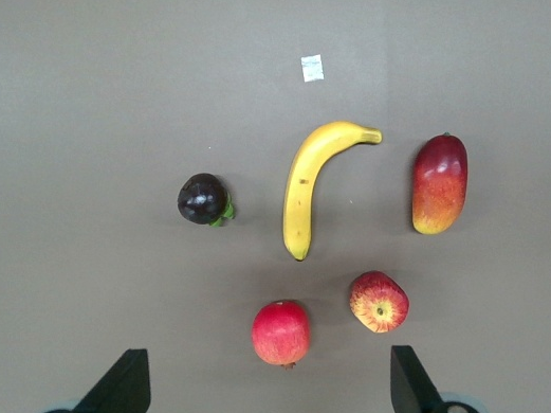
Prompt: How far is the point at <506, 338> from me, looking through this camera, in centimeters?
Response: 54.2 centimeters

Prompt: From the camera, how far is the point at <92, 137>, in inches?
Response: 21.3 inches

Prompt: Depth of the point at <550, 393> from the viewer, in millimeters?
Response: 552 millimeters

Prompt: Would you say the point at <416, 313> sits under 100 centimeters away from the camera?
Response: yes

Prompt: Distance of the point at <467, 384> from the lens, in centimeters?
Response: 56.1 centimeters

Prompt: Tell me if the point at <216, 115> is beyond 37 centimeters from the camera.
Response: yes

